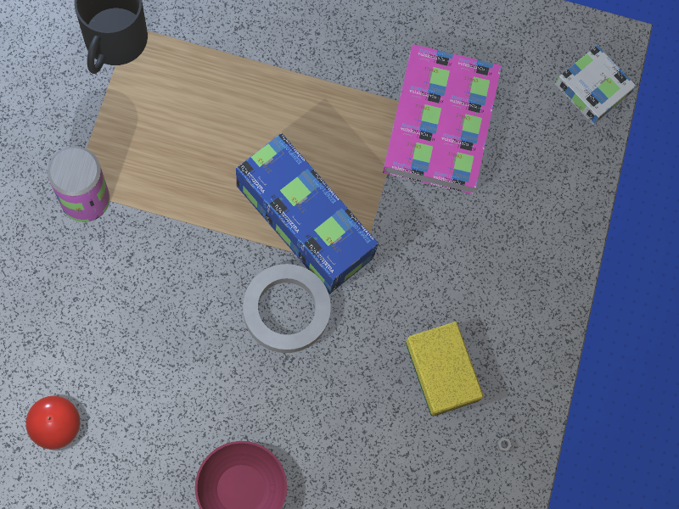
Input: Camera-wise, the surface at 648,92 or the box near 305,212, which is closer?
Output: the box near 305,212
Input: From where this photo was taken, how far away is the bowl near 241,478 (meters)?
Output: 1.65 m
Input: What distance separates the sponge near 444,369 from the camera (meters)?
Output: 1.67 m
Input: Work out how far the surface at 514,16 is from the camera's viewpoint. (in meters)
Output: 1.85 m
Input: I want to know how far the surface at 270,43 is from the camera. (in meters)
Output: 1.81 m
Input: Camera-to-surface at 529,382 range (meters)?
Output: 1.71 m
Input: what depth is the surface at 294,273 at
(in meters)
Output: 1.70 m
